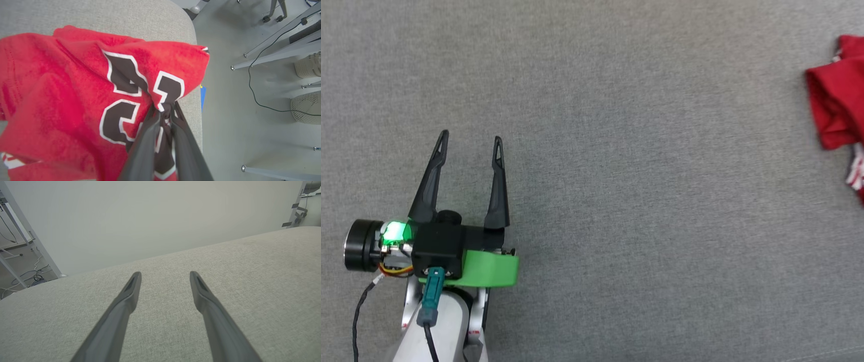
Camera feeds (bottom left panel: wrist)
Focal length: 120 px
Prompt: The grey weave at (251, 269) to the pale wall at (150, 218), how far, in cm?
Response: 39.6 centimeters

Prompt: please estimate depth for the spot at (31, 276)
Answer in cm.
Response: About 112.3 centimeters.

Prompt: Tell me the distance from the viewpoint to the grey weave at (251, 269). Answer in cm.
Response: The camera is 22.3 centimeters from the grey weave at (251, 269).

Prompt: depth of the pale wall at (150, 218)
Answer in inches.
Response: Its depth is about 19.5 inches.

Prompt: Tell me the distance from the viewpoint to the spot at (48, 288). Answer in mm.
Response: Around 282 millimeters.

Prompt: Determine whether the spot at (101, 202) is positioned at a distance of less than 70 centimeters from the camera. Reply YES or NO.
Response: YES

